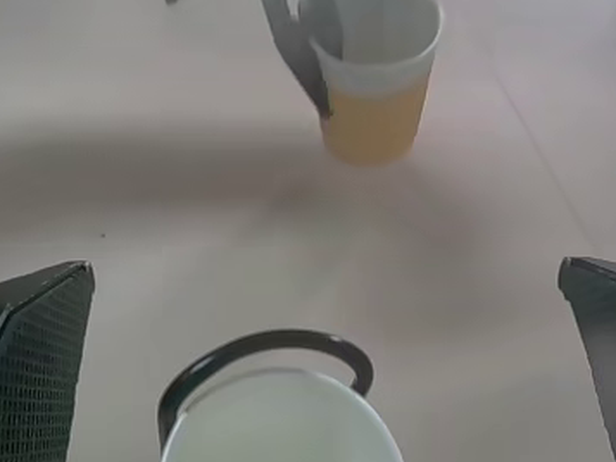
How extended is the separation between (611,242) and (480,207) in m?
0.08

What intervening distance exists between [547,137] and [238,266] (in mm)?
240

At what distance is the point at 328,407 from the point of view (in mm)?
237

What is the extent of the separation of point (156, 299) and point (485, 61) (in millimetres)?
310

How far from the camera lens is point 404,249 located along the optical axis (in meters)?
0.39

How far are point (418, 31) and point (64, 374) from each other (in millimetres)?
331

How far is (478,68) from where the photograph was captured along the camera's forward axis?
505 mm

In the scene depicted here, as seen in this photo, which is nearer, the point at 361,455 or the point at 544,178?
the point at 361,455

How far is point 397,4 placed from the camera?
37.8cm

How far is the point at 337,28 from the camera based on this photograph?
1.131 ft

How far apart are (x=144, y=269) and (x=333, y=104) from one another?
0.438 feet

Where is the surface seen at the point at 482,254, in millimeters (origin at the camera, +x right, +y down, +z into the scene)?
(101, 13, 402)

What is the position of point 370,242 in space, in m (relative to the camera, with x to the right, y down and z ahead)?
(0.035, 0.006, 0.393)

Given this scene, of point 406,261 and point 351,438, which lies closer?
point 351,438

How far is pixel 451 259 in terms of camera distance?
1.297 feet

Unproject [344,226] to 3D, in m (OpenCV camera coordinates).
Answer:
(0.021, -0.003, 0.396)

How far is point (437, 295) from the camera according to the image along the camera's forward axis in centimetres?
37.9

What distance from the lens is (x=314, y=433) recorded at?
25.2 cm

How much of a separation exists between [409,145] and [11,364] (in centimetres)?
37.9

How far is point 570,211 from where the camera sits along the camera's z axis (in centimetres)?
43.4
